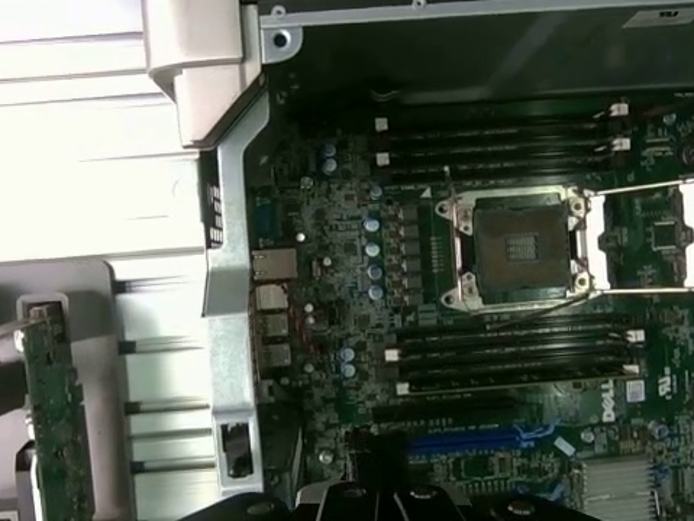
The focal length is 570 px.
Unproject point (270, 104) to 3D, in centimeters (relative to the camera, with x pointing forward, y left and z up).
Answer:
(22.2, 3.0, 6.0)

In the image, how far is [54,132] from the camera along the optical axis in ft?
1.212

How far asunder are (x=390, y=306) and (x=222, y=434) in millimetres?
170

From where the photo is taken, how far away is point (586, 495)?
350 millimetres

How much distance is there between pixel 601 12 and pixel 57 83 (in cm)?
32.3

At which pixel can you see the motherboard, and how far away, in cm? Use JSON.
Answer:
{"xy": [361, 220], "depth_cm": 35.2}

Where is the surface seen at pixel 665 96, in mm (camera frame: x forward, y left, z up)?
(357, -198, 102)

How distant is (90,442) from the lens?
0.363 meters

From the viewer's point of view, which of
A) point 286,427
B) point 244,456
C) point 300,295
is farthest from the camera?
point 300,295

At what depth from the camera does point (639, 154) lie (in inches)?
14.08

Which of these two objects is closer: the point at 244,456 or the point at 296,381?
the point at 244,456

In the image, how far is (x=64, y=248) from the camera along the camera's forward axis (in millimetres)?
368

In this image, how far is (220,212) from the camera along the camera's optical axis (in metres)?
0.218

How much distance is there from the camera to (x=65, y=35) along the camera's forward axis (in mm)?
370

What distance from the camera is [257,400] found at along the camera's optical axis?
0.204 m

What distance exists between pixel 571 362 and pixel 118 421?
29.1 cm

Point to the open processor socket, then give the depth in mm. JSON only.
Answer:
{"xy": [519, 240], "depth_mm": 353}

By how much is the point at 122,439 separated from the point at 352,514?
311 mm

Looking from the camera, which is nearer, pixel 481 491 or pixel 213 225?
pixel 213 225
